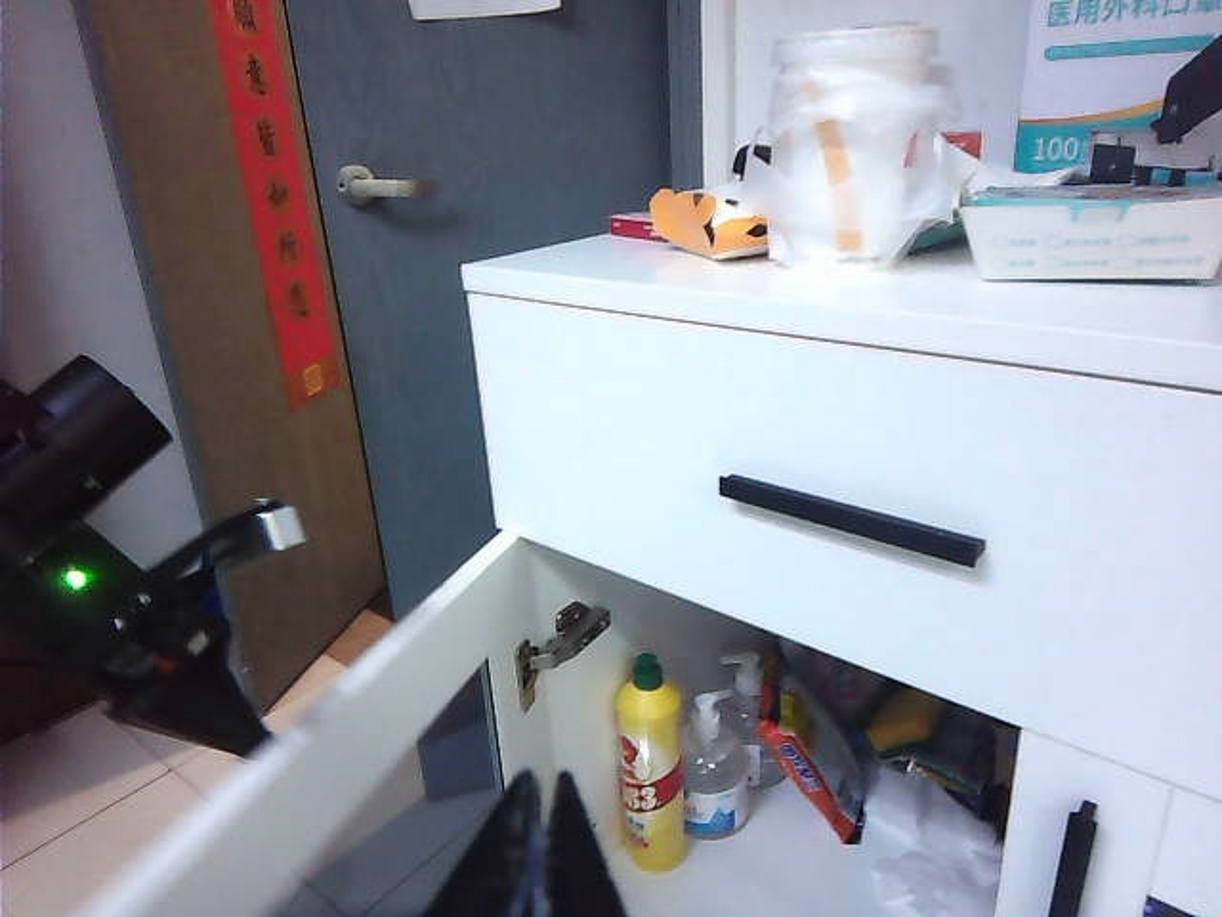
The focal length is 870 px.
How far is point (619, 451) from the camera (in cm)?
56.9
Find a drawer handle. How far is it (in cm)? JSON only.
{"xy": [913, 535], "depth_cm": 43.4}
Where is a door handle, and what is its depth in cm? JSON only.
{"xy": [358, 186], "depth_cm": 121.4}
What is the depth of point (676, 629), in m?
0.86
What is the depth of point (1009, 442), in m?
0.40
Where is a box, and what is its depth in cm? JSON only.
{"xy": [1089, 230], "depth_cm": 42.6}
